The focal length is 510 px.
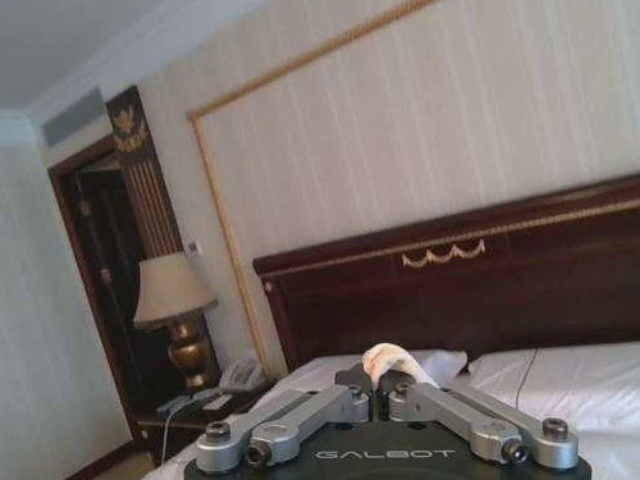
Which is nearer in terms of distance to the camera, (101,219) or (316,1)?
(316,1)

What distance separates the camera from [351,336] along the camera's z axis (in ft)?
7.362

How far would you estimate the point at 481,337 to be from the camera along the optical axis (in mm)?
1897

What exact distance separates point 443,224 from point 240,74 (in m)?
1.195

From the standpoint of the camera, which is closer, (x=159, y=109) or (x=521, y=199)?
(x=521, y=199)

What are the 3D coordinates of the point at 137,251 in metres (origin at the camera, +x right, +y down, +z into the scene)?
(-1.284, 0.084, 3.622)

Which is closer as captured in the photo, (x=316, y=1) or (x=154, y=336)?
(x=316, y=1)

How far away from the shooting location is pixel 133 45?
273.6 cm

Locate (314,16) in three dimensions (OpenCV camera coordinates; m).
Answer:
(-0.021, -0.917, 2.105)

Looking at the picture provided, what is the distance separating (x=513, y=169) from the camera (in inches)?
69.31

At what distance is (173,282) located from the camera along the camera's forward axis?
250.1 centimetres

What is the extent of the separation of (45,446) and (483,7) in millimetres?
3422

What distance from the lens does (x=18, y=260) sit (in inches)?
128.62

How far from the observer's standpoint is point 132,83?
9.230 feet

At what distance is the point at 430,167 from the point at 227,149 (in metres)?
1.063

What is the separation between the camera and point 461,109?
1831 millimetres

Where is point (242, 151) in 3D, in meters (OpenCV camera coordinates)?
(-0.367, -0.421, 2.457)

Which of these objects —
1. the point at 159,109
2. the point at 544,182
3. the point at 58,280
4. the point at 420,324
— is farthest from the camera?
the point at 58,280

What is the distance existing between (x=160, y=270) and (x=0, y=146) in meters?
1.660

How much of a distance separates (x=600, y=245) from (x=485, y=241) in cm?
37.9

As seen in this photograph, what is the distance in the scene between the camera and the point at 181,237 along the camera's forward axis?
283.6cm

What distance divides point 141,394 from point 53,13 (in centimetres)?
241.9

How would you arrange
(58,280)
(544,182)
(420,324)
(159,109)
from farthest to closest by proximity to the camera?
(58,280) > (159,109) > (420,324) > (544,182)
